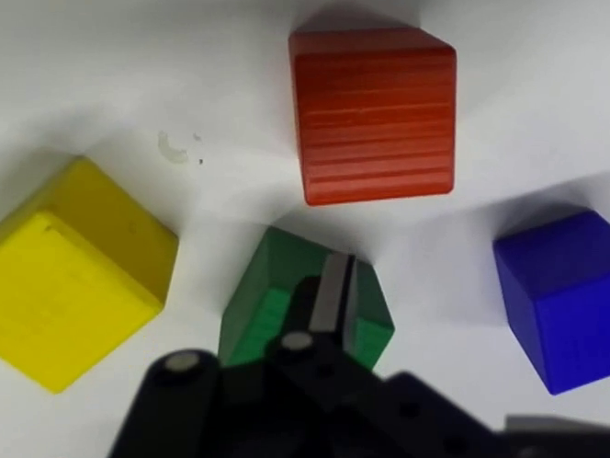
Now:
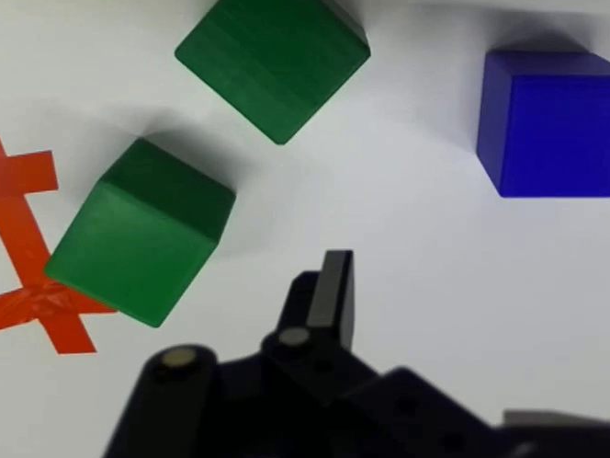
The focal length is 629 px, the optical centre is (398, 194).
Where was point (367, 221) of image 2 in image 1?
hidden
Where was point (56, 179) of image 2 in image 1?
out of view
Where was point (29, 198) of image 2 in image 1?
out of view
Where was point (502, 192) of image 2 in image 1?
[550, 388]
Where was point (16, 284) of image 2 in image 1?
out of view
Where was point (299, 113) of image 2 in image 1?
hidden
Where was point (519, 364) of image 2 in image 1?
out of view
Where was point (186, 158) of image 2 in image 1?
hidden
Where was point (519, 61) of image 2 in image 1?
[529, 258]
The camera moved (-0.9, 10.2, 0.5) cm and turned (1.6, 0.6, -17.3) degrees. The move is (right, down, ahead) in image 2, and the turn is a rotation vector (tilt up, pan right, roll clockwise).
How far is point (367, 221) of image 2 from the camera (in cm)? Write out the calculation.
Same point in image 1: hidden, so can't triangulate
Depth ~ 30.3 cm
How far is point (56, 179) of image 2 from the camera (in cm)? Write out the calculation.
Same point in image 1: out of view, so can't triangulate
Depth ~ 28.0 cm
